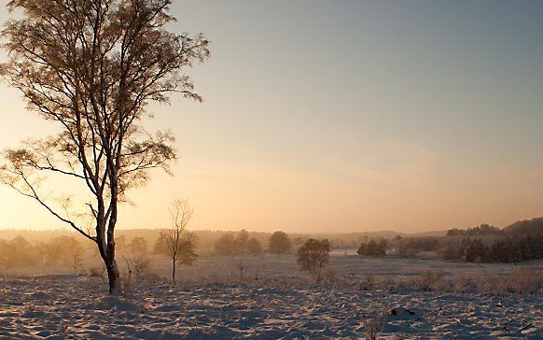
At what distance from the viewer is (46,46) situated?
1443cm

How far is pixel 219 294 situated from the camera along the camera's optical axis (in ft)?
52.1

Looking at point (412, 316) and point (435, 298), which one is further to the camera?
point (435, 298)

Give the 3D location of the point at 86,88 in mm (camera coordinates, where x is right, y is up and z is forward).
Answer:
(-6062, 2696, 14737)

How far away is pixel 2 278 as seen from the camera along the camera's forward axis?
2237 cm

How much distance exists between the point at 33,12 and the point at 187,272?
34050 millimetres

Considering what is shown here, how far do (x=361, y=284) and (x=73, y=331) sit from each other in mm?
13483

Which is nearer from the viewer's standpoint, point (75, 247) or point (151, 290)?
point (151, 290)

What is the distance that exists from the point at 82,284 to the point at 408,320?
14.6 m

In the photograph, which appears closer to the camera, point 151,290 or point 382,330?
point 382,330

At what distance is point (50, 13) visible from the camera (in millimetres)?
14381

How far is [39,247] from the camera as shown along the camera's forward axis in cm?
7662

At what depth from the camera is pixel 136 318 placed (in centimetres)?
1095

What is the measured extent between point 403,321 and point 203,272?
35.2 metres

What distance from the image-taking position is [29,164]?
1490cm

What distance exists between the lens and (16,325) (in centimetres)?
896

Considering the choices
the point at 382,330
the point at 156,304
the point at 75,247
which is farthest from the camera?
the point at 75,247

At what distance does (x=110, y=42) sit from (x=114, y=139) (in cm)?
332

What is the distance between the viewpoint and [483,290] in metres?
17.1

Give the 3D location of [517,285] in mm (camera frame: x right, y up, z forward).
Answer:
(10529, -4933, 17726)

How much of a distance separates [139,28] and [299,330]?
36.7 ft

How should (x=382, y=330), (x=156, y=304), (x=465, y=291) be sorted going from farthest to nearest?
(x=465, y=291)
(x=156, y=304)
(x=382, y=330)

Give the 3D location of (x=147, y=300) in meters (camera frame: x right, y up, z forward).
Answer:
(-3.91, -4.17, 14.20)
